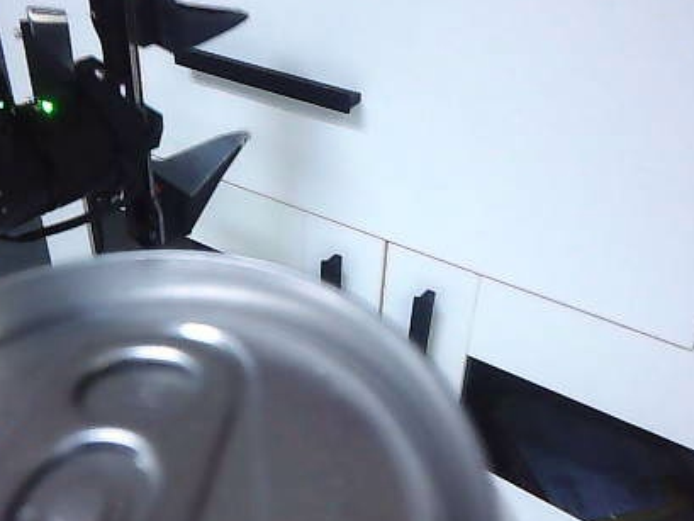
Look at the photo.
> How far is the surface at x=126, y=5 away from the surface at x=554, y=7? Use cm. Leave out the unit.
21.8
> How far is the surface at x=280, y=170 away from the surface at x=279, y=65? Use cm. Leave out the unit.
8.0
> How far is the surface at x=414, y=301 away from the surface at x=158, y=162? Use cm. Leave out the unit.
20.1
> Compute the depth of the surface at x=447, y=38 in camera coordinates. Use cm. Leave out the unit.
45.2
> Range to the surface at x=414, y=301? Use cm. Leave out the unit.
54.8
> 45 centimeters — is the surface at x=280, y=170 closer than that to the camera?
No
